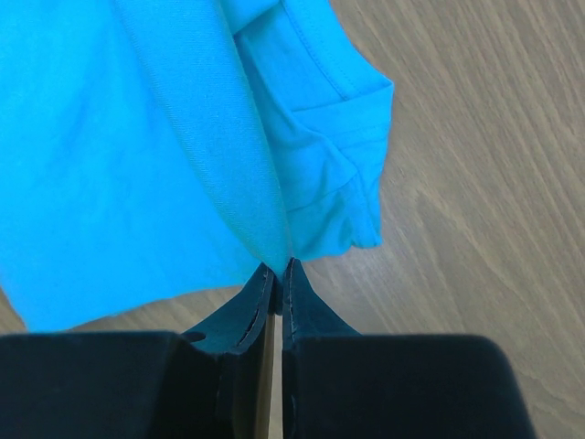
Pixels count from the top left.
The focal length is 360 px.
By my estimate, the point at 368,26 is 19.4 centimetres from the camera.
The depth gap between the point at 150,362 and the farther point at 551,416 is 21.6 centimetres.
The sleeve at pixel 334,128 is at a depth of 19.6 centimetres.
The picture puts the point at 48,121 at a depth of 18.1 centimetres.
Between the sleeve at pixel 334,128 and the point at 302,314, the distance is 13.1 centimetres.
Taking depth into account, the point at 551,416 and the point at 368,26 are 28.3 centimetres apart.
